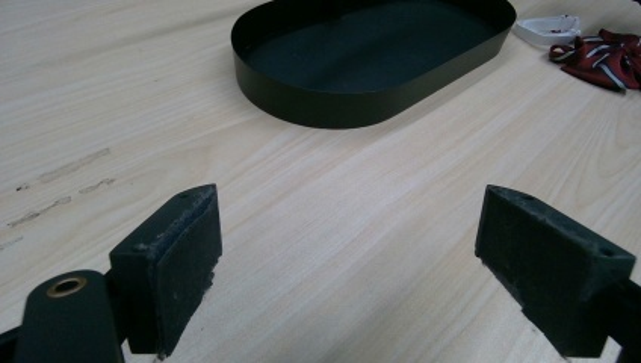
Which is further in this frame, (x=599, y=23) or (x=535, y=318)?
(x=599, y=23)

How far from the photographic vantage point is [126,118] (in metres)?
0.228

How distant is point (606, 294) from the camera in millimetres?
62

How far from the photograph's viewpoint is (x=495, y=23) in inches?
13.73

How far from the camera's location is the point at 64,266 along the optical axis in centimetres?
15.7

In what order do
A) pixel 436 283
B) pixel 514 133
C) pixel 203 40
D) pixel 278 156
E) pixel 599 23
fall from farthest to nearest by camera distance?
pixel 599 23
pixel 203 40
pixel 514 133
pixel 278 156
pixel 436 283

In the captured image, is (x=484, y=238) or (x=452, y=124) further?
(x=452, y=124)

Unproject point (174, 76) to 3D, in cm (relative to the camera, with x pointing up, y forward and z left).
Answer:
(8.5, 26.4, 11.8)

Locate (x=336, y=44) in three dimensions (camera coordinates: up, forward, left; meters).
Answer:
(0.129, 0.307, -0.015)

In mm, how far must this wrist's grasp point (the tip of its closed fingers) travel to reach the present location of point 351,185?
88

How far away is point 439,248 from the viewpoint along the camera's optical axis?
17.6cm

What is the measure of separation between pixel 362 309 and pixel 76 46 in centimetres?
32.1

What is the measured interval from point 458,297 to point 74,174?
225 millimetres

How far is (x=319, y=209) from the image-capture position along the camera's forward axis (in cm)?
18.9

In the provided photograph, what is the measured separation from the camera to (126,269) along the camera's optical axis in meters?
0.061

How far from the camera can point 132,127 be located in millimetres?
223

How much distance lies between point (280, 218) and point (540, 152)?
190mm

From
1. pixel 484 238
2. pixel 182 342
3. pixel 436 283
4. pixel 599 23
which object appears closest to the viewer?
pixel 484 238

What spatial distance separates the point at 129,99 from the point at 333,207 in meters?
0.176

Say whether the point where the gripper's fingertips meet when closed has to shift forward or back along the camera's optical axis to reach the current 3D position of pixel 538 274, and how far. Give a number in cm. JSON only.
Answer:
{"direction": "back", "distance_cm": 3.9}

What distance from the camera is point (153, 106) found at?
0.780ft

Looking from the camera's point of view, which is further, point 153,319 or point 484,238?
point 484,238

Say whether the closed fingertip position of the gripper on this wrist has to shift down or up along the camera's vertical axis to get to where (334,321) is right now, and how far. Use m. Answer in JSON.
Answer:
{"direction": "down", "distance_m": 0.056}

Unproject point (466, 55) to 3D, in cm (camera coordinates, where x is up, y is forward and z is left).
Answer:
(10.3, 26.7, -11.9)

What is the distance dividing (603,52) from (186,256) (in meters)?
0.388

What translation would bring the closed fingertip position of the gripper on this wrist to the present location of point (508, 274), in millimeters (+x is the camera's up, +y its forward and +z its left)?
(-17, -29, -39)

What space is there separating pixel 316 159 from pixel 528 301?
5.97 inches
